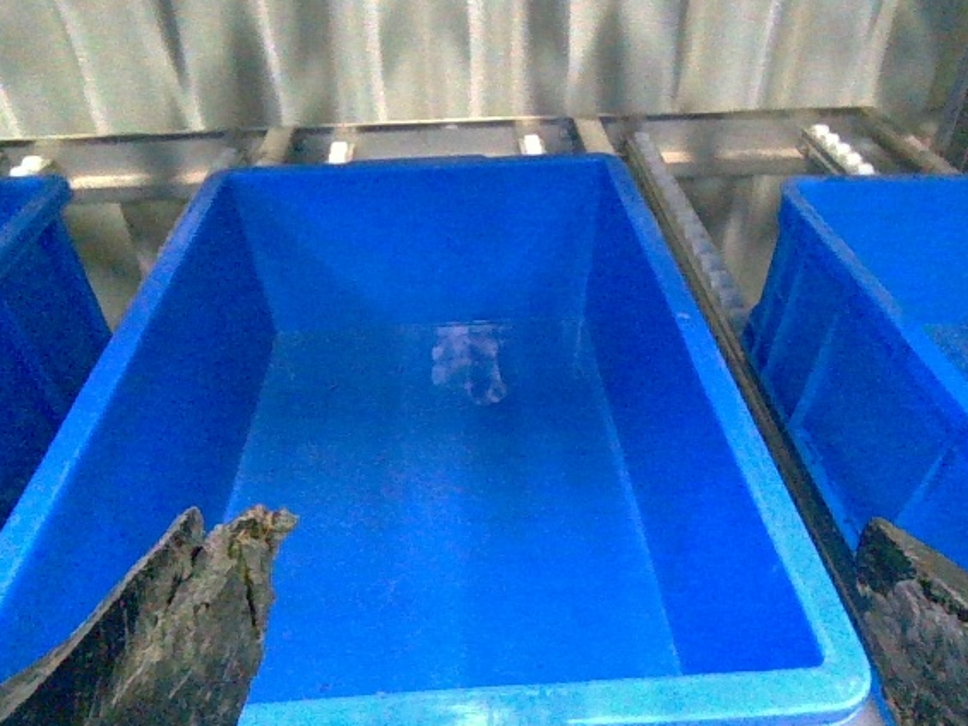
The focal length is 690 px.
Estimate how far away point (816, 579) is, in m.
0.290
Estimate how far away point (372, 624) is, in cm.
45.9
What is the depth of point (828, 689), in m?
0.246
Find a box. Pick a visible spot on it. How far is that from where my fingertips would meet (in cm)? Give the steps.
Where the fingertips would meet: pixel (561, 535), depth ≈ 10.0 cm
Box: pixel (542, 716), depth ≈ 23.4 cm
Forward = object depth - fingertip depth = 23.4 - 10.0 = 13.4 cm
Right of the fingertips ≈ 0.4 cm
Down from the fingertips ≈ 9.3 cm
Straight-line distance = sqrt(forward^2 + right^2 + down^2) = sqrt(13.4^2 + 0.4^2 + 9.3^2) = 16.3 cm
